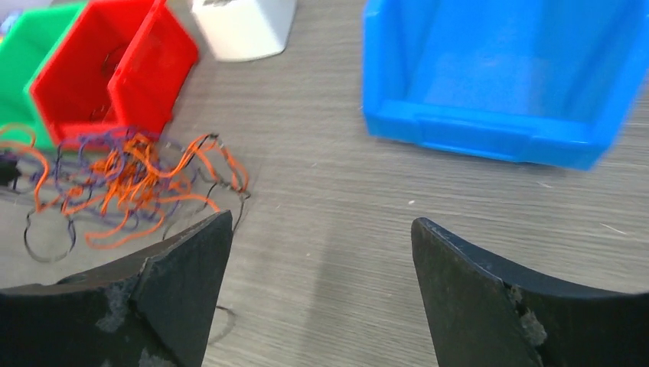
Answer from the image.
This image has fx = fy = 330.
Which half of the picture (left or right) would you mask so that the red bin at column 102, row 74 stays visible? right
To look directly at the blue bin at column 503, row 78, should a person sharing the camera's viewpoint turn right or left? right
